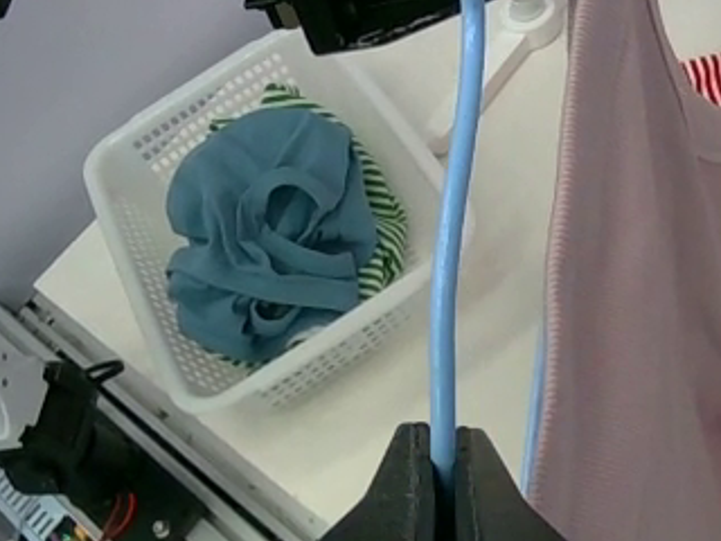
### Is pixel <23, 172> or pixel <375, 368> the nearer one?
pixel <375, 368>

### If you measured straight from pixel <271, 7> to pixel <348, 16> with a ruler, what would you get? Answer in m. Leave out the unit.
0.022

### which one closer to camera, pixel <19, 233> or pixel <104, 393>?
pixel <104, 393>

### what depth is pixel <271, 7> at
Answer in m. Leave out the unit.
0.261

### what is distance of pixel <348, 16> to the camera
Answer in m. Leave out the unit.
0.258

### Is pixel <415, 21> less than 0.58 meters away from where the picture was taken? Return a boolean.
true

